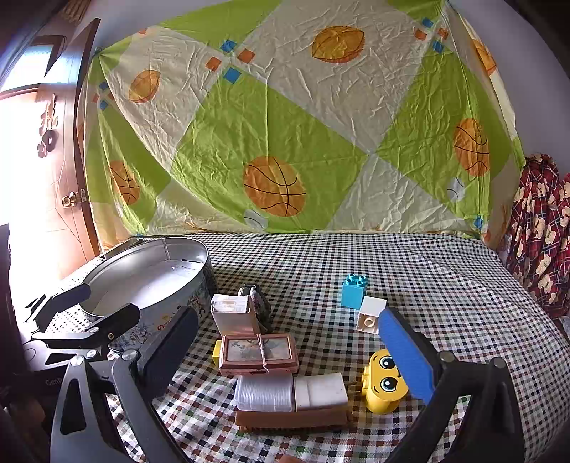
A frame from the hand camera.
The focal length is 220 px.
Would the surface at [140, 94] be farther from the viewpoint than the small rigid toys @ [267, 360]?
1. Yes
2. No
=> 1
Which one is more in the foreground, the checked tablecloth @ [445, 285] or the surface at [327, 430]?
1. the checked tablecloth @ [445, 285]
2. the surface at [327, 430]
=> 2
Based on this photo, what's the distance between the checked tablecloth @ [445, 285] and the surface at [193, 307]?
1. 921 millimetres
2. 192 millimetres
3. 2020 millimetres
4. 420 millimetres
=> 4
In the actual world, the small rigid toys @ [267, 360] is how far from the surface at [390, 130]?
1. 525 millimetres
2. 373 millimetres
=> 1
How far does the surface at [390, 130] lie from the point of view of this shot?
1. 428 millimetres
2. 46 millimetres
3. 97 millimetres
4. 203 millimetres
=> 1
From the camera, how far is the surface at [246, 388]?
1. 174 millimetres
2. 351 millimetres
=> 1
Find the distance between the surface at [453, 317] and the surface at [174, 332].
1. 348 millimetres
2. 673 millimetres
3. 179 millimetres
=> 1
